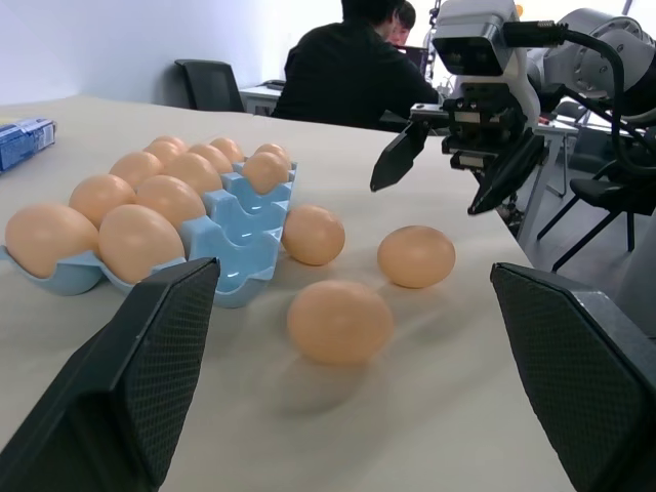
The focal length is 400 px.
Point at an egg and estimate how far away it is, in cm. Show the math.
Position in the image: (44, 233)
Opposite edges: (35, 204), (61, 259)
Apparent size = √((61 − 35)² + (259 − 204)²) = 61 px
Physical size ≈ 3.3 cm
Depth = focal length × physical size ÷ apparent size = 400 × 3.3 ÷ 61 = 21.6 cm
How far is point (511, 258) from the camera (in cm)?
31.4
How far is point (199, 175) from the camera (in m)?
0.30
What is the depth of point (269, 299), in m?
0.24
